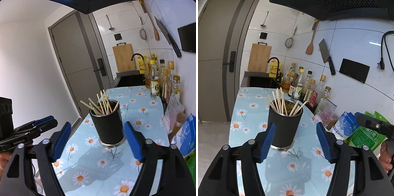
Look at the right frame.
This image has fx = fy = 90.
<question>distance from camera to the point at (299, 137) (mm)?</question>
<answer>388 millimeters</answer>
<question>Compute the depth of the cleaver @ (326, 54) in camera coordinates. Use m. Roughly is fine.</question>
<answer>0.56 meters</answer>
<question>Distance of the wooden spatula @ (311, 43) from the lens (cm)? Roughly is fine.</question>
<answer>70 centimeters</answer>
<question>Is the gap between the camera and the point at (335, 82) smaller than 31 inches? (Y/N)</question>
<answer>Y</answer>
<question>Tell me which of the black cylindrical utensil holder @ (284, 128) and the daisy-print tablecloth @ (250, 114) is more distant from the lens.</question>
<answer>the daisy-print tablecloth</answer>
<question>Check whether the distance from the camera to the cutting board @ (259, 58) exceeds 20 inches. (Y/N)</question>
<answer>Y</answer>
